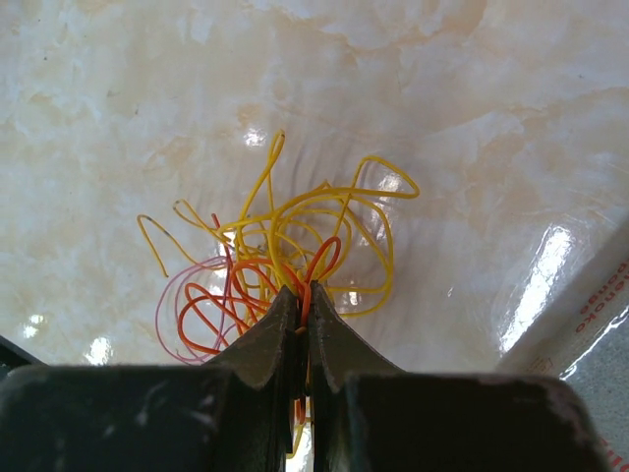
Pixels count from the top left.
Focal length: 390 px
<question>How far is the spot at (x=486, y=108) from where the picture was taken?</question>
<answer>16.5 centimetres</answer>
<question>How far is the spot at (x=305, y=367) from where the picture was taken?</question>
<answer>10.3 centimetres</answer>
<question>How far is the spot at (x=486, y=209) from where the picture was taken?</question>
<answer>16.9 centimetres</answer>
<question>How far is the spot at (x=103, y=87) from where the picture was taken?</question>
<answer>23.2 centimetres</answer>
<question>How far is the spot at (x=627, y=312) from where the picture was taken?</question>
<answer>13.4 centimetres</answer>
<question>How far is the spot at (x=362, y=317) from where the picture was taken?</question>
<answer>19.3 centimetres</answer>
